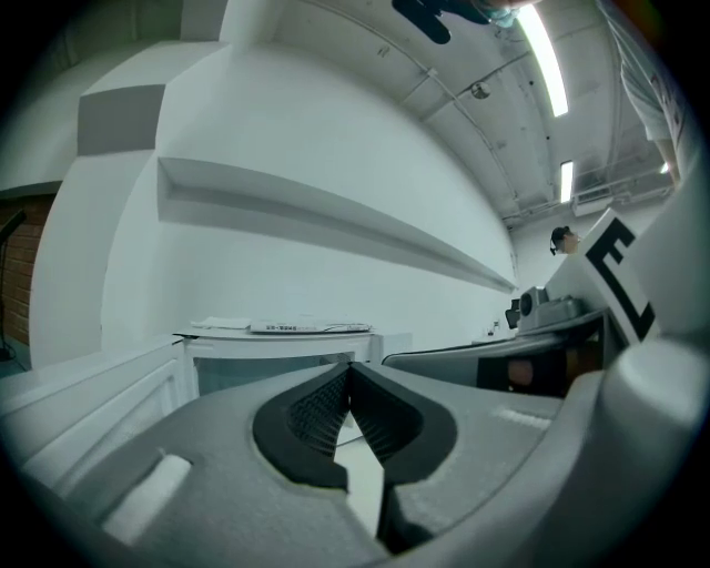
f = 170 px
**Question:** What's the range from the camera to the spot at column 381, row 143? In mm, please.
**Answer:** 791 mm

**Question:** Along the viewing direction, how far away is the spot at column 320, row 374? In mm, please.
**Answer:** 90 mm

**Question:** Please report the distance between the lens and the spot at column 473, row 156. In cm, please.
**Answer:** 169.3 cm

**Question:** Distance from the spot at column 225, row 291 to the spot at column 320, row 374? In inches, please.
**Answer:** 21.7 in

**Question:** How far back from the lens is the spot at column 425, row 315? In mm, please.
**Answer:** 1004 mm

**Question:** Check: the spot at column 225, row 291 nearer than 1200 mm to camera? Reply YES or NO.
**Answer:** YES

